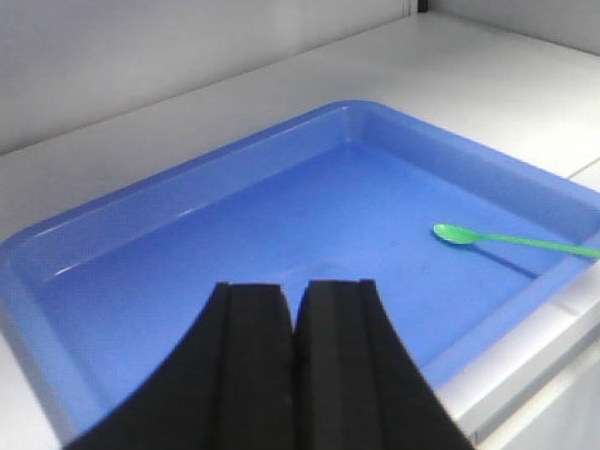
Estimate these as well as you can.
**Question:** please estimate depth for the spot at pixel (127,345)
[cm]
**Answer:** About 35.2 cm.

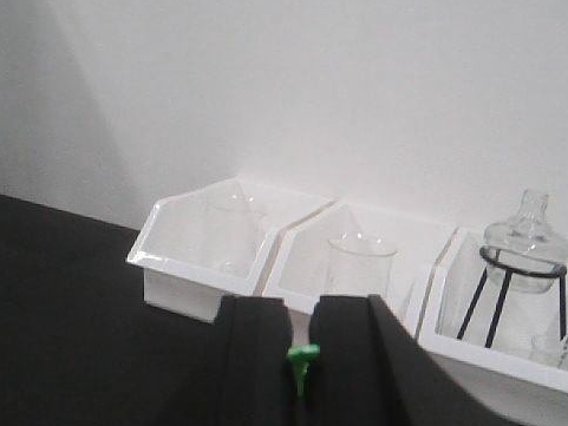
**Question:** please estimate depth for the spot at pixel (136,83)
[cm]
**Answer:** About 86.8 cm.

